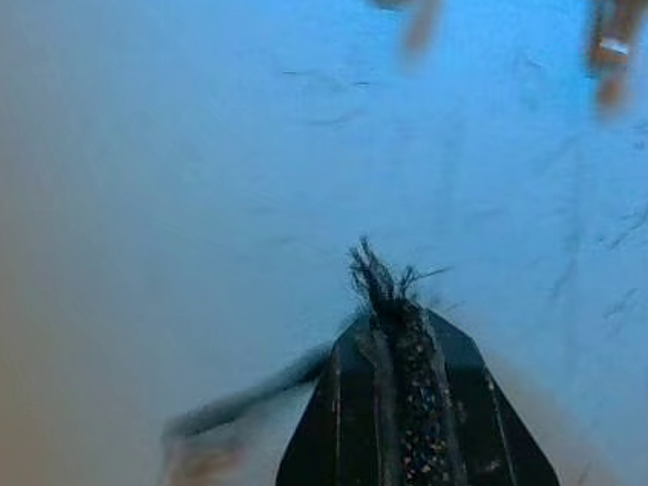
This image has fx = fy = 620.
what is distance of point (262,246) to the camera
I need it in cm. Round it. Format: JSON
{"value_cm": 15}
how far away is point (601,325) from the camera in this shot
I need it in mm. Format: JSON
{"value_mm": 108}
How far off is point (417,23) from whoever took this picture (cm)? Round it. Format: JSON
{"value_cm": 13}
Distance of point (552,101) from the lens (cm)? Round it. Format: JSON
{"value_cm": 11}
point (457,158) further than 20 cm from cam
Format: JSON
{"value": false}
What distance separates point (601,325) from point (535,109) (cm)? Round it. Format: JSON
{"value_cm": 4}
